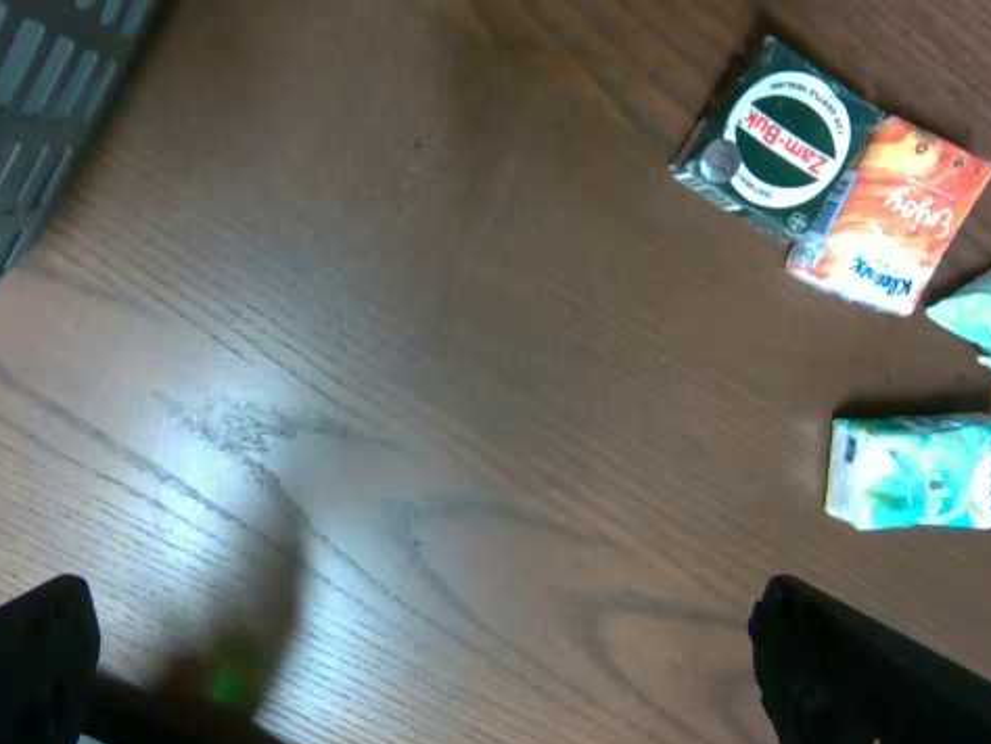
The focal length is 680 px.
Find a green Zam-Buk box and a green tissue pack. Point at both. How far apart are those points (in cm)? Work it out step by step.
Green Zam-Buk box: pixel (774, 147), depth ≈ 28.9 cm
Green tissue pack: pixel (918, 469), depth ≈ 31.9 cm
Difference across the image ≈ 16.5 cm
Depth difference = 31.9 − 28.9 = 3.0 cm
Distance = √(difference across the image² + depth difference²) = √(16.5² + 3.0²) = 16.8 cm
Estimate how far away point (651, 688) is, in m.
0.38
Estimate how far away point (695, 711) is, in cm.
37.9
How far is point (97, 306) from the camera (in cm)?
31.8
